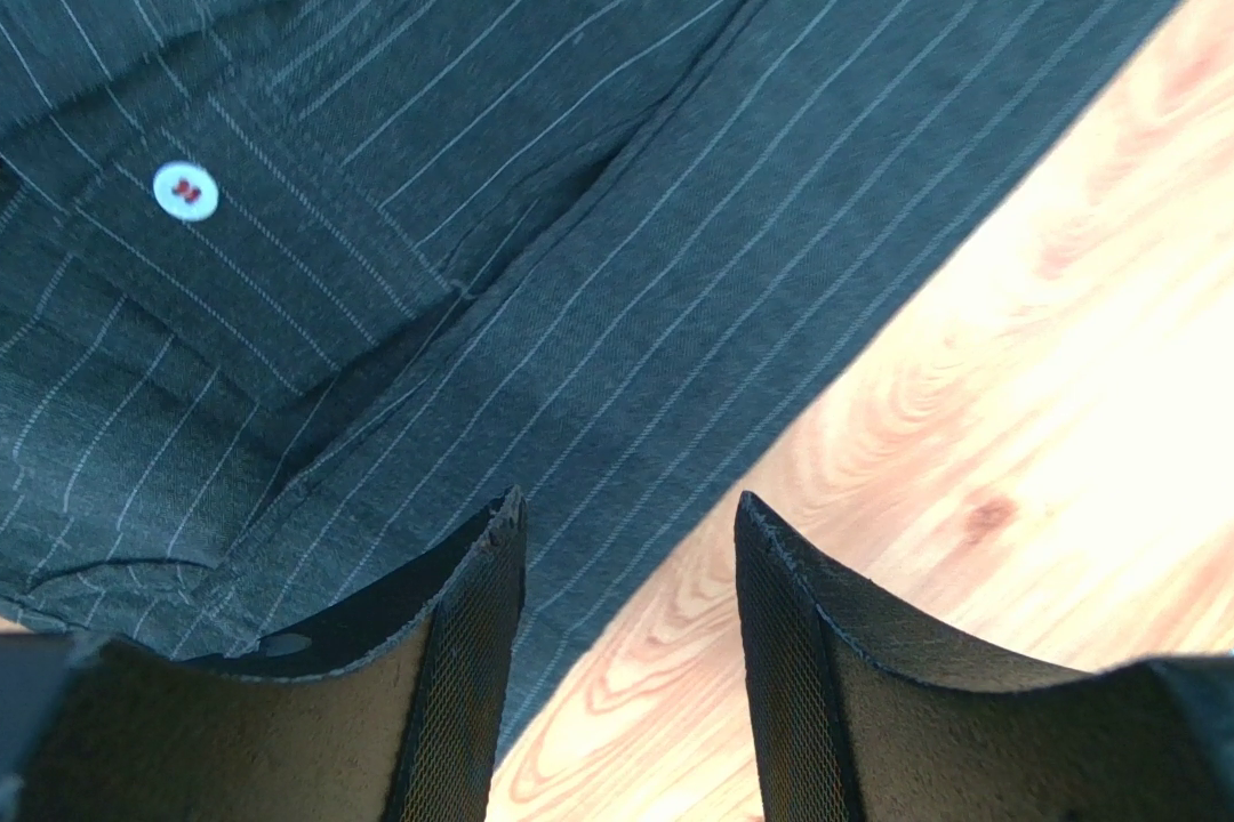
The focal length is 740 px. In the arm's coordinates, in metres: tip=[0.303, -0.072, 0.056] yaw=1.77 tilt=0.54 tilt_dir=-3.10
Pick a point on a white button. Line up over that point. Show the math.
White button: pixel (185, 190)
Going straight down, the gripper lands at: (615, 439)
Offset right in the picture ≈ -0.089 m
Offset up in the picture ≈ 0.062 m
Picture right, in the arm's axes = (cos(yaw), sin(yaw)) = (cos(1.77), sin(1.77)) = (-0.198, 0.980)
Picture up, in the arm's axes = (-sin(yaw), cos(yaw)) = (-0.980, -0.198)
Move = offset right × picture right + offset up × picture up = -0.089 × (-0.198, 0.980) + 0.062 × (-0.980, -0.198) = (-0.043, -0.099) m
Goal = tip + move = (0.303, -0.072) + (-0.043, -0.099) = (0.260, -0.171) m
Distance to move = √((-0.043)² + (-0.099)²) = 0.108 m
Lined up to begin with (within 0.02 m)? 0.108 ≥ 0.02, so no
